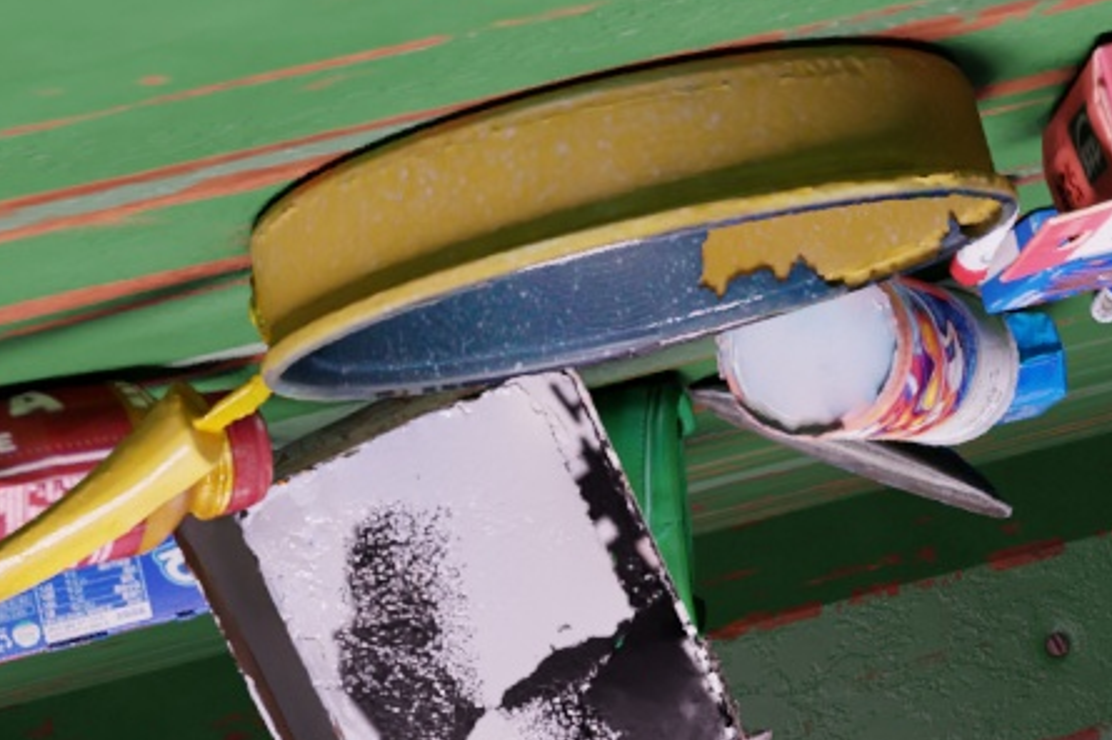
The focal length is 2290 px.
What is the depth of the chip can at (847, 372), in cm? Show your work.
Opposite edges: (714, 343), (1018, 364)
True size parallel to the image plane ≈ 12.2 cm
Size in the image = √((1018 − 714)² + (364 − 343)²) = 305 px
Depth = focal length × true size / size in the image = 2290 × 12.2 / 305 = 91.6 cm
